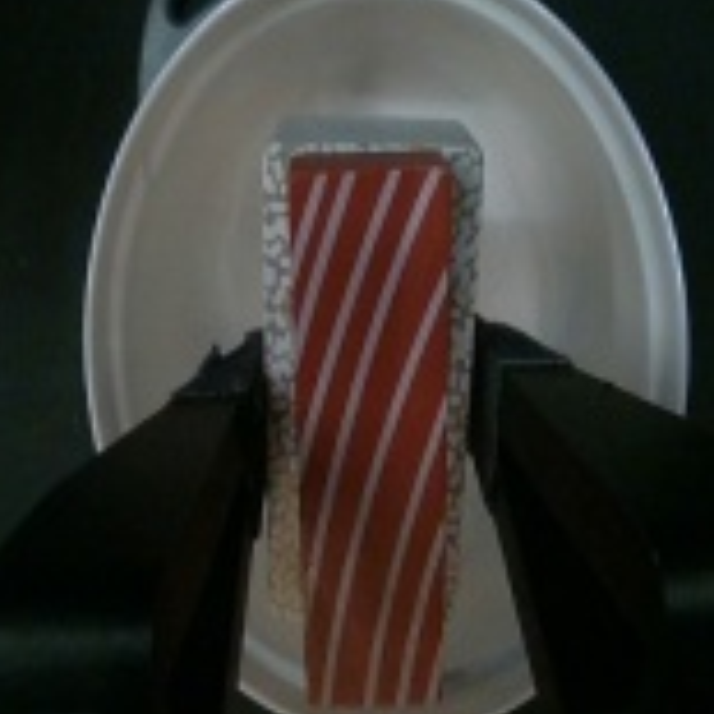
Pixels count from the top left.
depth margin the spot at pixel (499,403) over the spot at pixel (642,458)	3.0 centimeters
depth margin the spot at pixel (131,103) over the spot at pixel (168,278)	3.3 centimeters
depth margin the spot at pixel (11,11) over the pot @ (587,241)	4.3 centimeters
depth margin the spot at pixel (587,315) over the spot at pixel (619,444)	6.8 centimeters
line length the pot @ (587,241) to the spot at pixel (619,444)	7.0 centimeters
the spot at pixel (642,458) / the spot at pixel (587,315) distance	7.5 centimeters
